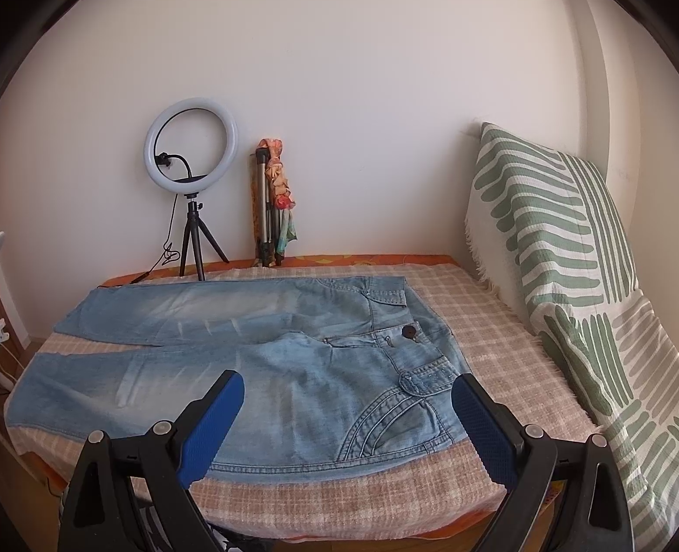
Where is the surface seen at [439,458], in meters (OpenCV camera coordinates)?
(0.113, 0.204, 0.238)

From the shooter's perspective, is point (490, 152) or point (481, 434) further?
point (490, 152)

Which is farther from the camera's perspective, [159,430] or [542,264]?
[542,264]

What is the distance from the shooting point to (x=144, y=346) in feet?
1.308

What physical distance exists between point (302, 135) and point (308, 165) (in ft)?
0.273

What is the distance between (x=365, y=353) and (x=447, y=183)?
55.6 cm

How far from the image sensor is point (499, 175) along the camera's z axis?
1.834 feet

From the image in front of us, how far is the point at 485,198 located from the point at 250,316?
0.607m

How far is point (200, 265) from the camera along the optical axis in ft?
2.049

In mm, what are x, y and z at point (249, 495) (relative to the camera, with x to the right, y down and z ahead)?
(-98, 229, 202)

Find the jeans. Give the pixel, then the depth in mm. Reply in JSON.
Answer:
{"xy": [300, 376], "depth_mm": 349}

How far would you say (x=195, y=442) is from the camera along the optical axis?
0.197 feet

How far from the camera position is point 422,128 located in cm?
62.3

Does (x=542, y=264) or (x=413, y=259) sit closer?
(x=542, y=264)

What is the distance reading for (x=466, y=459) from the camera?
0.754 feet

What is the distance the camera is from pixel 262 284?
0.595m

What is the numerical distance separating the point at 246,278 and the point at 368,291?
30.0cm

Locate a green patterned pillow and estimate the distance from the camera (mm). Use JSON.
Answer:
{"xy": [560, 264], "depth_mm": 447}

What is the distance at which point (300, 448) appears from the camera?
0.254 meters
